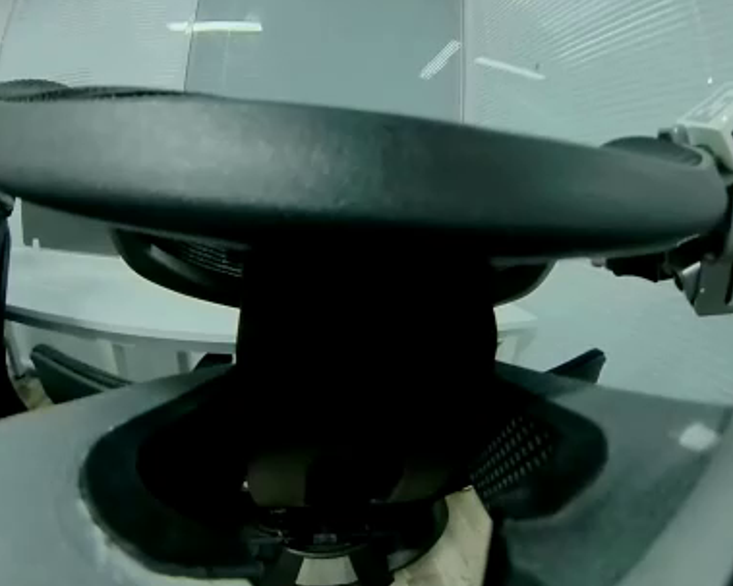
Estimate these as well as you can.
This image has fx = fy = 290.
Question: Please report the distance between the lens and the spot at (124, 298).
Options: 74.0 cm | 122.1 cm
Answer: 74.0 cm

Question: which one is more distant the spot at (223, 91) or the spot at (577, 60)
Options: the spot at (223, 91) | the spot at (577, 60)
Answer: the spot at (223, 91)

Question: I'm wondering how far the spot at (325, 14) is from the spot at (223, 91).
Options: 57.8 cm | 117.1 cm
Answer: 57.8 cm

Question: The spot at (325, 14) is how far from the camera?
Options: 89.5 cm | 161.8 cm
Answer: 89.5 cm

